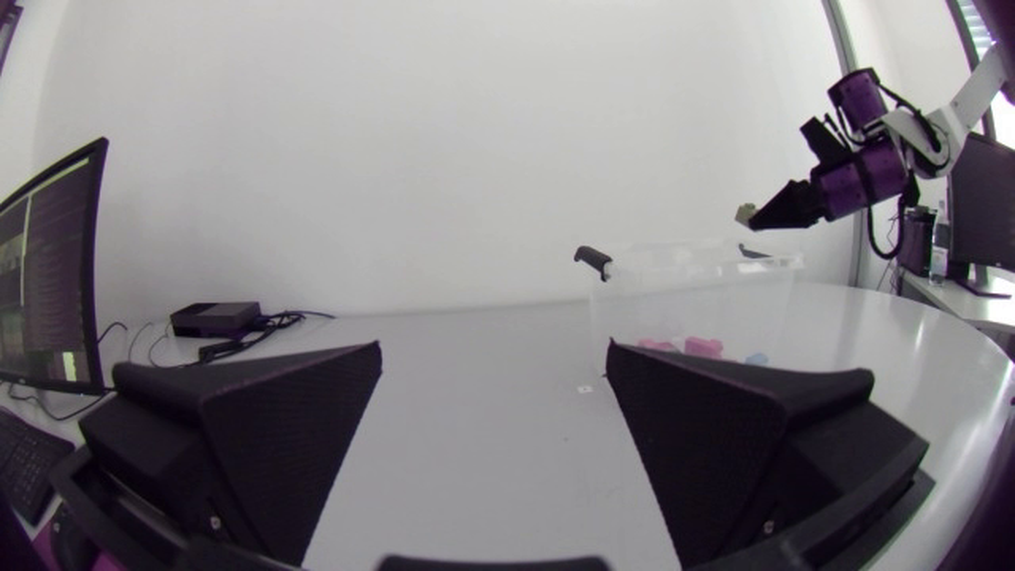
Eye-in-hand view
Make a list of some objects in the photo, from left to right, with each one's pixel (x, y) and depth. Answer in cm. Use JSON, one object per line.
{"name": "black power adapter", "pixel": [229, 319], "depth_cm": 62.1}
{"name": "pink object", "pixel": [693, 346], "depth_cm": 34.8}
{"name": "clear plastic box", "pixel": [716, 298], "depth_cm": 32.9}

